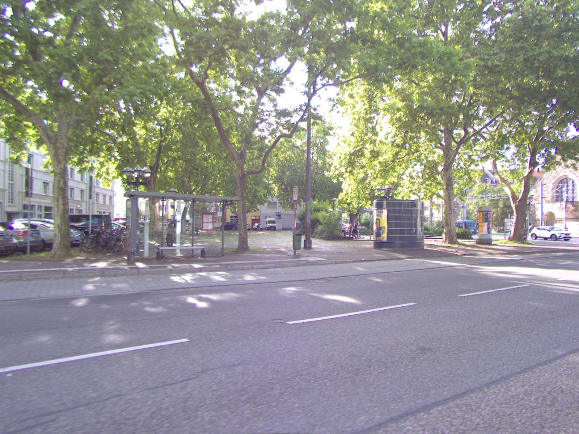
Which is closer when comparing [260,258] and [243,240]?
[260,258]

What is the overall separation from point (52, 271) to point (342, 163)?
19.3 m

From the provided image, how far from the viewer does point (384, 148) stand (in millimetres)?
29454

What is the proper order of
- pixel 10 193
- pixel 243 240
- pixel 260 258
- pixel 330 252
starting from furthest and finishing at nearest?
pixel 10 193 → pixel 243 240 → pixel 330 252 → pixel 260 258

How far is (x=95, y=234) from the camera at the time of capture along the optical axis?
649 inches

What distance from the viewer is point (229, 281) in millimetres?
9641

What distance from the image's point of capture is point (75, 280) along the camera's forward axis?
29.8 feet

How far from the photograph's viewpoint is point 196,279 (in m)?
9.81

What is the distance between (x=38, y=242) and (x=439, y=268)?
1804 cm

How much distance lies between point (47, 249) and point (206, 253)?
7.69 meters

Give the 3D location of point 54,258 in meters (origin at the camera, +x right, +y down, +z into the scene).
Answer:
(-8.44, 1.43, 12.64)

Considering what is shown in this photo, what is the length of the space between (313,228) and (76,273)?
23.8 m

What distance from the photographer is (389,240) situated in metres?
20.2

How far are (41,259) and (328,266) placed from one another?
9.78 meters

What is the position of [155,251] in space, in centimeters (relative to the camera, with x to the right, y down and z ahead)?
(-531, 133, 1399)

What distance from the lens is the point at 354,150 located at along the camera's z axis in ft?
80.7

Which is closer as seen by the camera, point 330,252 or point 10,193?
point 330,252

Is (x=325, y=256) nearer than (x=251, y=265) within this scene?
No

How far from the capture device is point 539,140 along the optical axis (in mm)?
27439

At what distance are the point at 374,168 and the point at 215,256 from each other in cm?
1864

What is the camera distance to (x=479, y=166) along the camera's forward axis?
3846 cm

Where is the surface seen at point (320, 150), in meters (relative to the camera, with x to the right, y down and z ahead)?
(5.84, -12.05, 67.38)

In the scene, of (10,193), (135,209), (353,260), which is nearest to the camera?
(135,209)
